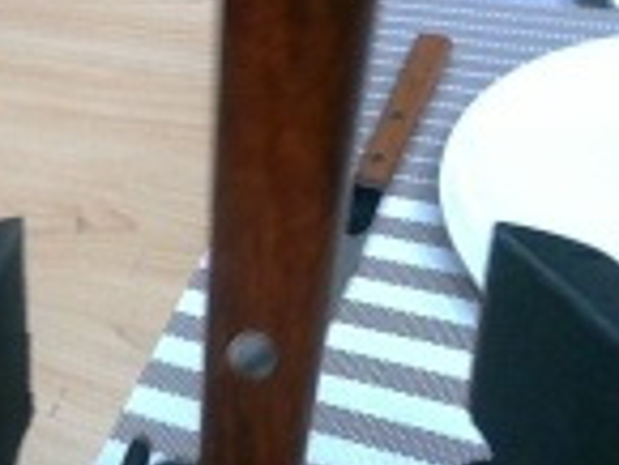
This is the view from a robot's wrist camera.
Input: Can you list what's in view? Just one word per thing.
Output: Handles, plate, placemat, table, gripper
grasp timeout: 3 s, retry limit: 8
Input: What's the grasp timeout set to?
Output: The grasp timeout is set to 3 s.
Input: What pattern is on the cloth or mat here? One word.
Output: Striped
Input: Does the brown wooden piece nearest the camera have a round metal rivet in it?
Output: Yes, there's a round metal rivet in it.
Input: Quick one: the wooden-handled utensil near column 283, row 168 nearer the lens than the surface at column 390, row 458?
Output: Yes.
